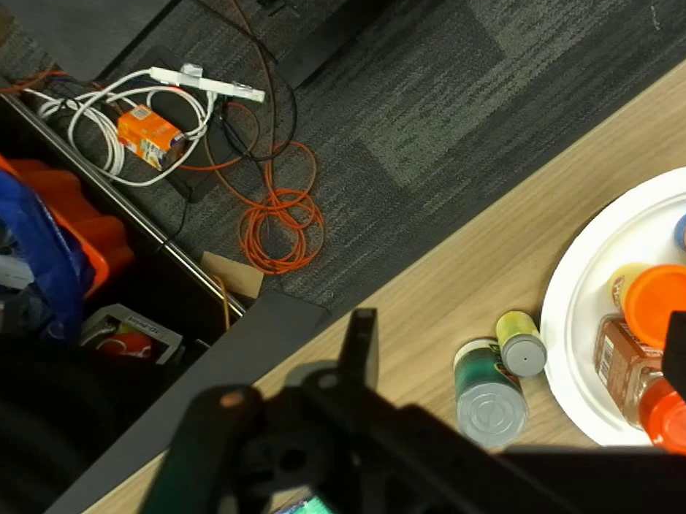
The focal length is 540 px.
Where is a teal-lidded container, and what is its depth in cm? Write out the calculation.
Position in the image: (489, 398)
Endpoints: (456, 394), (521, 390)
Apparent size = sqrt((521 - 456)^2 + (394 - 390)^2) = 65 px
Real size: about 4.0 cm
Distance from the camera = focal length * real size / apparent size = 540 * 4.0 / 65 = 33.2 cm
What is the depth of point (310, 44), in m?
1.270
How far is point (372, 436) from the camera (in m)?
0.091
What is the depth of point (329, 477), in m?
0.115
